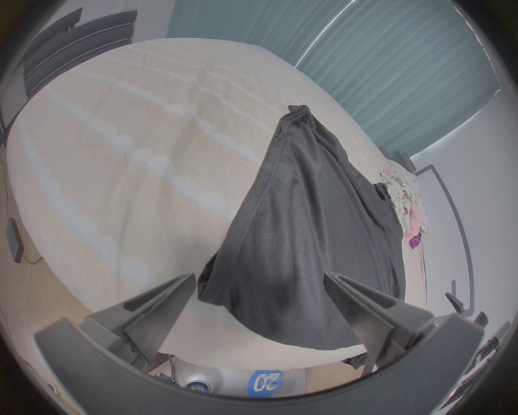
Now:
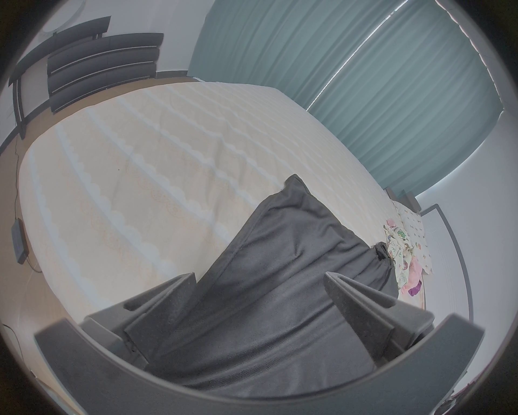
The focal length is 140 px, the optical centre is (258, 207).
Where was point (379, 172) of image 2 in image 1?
[372, 131]
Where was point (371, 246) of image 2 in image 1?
[371, 183]
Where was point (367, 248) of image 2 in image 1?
[368, 183]
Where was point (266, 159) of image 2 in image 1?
[252, 86]
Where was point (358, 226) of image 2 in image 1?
[355, 162]
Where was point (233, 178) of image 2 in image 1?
[217, 93]
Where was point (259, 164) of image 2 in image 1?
[245, 88]
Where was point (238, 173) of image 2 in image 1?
[223, 90]
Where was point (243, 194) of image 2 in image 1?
[229, 104]
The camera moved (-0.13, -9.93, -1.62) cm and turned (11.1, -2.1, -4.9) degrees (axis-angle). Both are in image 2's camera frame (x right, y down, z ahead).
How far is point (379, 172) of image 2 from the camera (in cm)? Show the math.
In image 1: (372, 131)
Lens distortion: too large to triangulate
Depth ~ 129.3 cm
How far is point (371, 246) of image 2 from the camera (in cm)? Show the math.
In image 1: (371, 183)
Lens distortion: too large to triangulate
Depth ~ 37.1 cm
